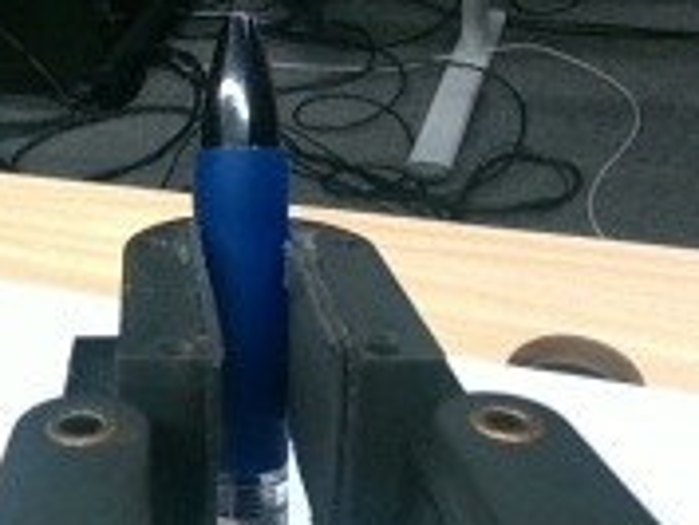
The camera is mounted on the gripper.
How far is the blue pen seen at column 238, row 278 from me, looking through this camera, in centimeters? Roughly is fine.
10 centimeters, roughly.
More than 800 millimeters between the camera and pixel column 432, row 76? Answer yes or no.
Yes
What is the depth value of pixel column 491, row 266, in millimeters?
I'd say 401 millimeters.
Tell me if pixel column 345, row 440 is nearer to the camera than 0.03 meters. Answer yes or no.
No
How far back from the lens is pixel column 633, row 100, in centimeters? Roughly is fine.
Roughly 158 centimeters.
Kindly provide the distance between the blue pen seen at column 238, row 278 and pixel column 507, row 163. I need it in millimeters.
Approximately 1411 millimeters.
